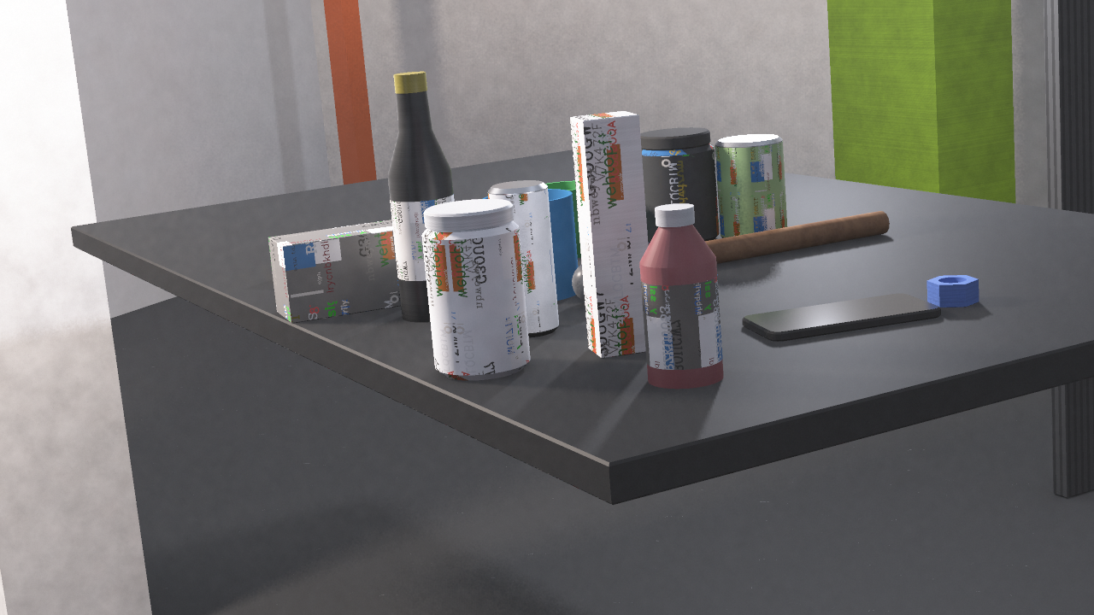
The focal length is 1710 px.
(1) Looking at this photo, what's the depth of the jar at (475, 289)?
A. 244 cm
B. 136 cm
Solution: B
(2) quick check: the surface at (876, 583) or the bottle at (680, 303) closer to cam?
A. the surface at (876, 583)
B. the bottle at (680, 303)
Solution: B
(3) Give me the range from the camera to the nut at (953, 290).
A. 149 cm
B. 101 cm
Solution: A
